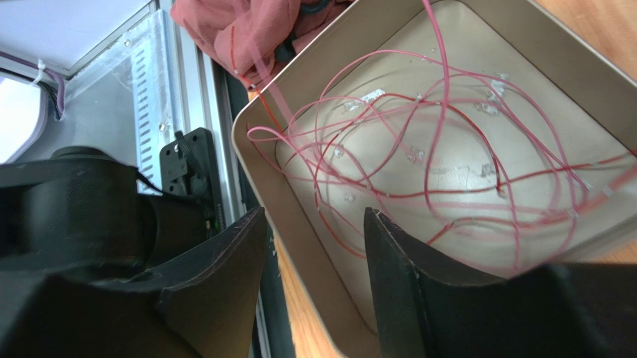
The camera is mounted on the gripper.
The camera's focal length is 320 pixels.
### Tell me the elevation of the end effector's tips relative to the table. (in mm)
96 mm

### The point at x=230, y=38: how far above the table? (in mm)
37 mm

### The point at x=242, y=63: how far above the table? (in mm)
43 mm

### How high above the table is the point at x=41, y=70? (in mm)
34 mm

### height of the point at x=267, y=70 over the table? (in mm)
24 mm

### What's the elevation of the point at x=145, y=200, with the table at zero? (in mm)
72 mm

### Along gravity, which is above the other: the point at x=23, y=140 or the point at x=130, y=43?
the point at x=23, y=140

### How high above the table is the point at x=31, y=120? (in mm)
20 mm

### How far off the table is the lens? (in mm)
229 mm

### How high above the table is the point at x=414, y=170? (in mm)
0 mm

